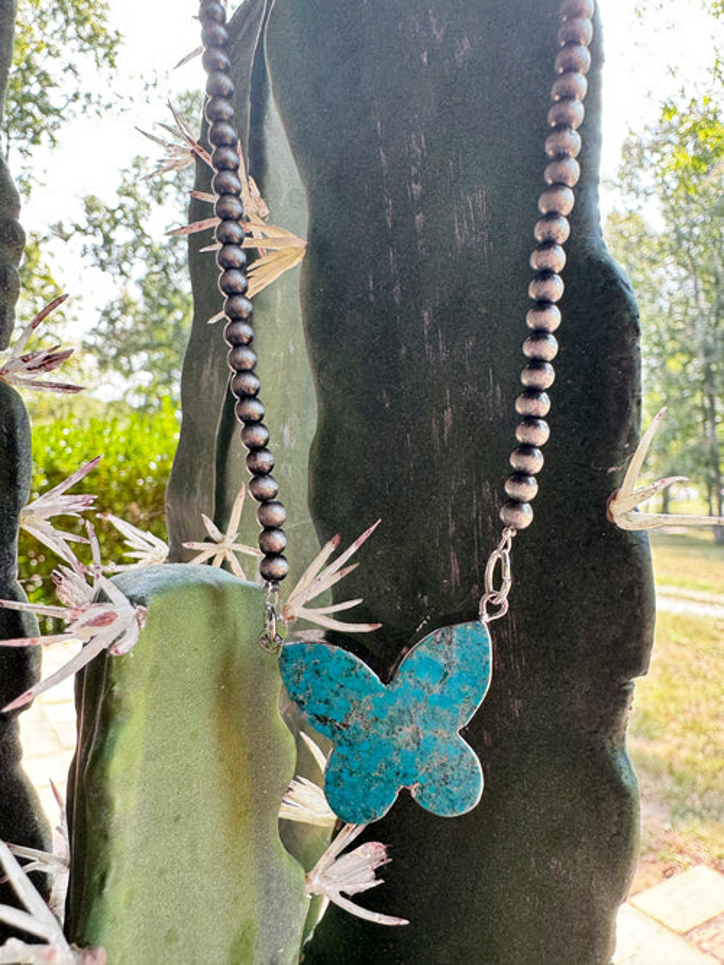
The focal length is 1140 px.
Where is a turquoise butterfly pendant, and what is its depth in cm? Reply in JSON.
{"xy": [396, 721], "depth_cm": 22.3}
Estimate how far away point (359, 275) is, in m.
0.238
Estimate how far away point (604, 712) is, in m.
0.225
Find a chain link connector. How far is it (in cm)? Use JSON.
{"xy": [504, 579], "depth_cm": 22.4}
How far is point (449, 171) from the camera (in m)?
0.231
